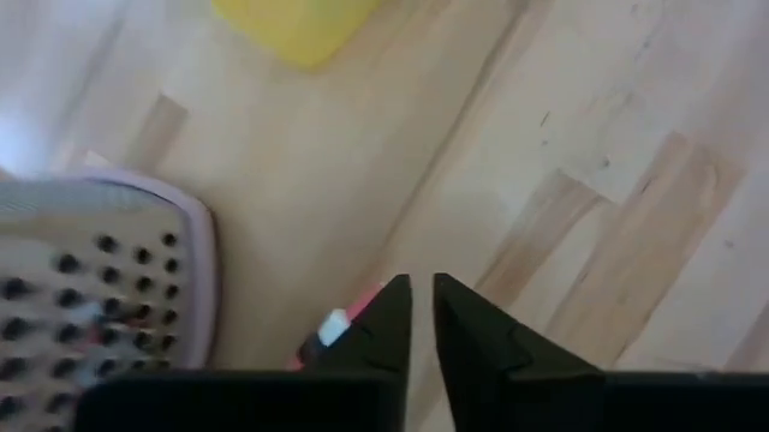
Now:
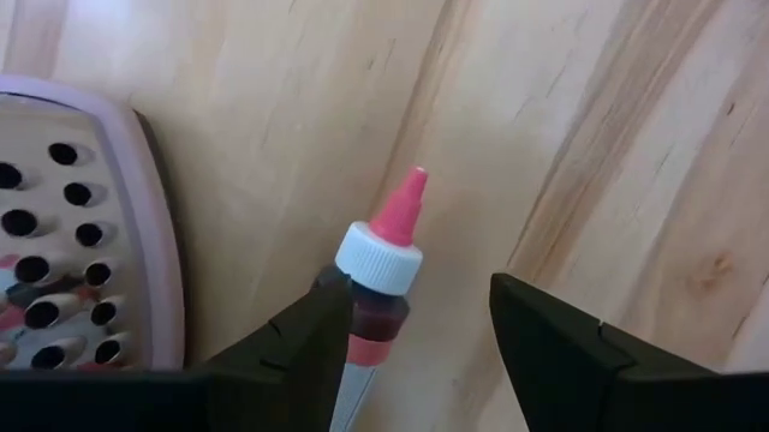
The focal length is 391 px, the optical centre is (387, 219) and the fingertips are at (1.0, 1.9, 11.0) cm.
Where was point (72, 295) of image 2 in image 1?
[124, 325]
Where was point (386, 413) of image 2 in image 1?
out of view
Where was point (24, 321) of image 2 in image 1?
[101, 340]
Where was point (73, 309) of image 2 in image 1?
[123, 334]
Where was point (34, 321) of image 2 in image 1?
[104, 341]
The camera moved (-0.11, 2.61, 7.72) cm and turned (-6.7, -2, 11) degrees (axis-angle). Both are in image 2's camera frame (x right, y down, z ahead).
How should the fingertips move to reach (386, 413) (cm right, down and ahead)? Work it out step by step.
In image 1: out of view, so can't triangulate
Estimated depth ≈ 15.7 cm
Right of the camera = (x − centre x) × depth ÷ focal length = (386 − 387) × 15.7 ÷ 391 = 0.0 cm
Down from the camera = (y − centre y) × depth ÷ focal length = (413 − 219) × 15.7 ÷ 391 = 7.8 cm
From the fingertips = (right, down, depth) − fingertips = (0.0, 7.8, 15.7) − (1.0, 1.9, 11.0) = (-1.0, 5.9, 4.7) cm
Would the fingertips close on that exact spot? no
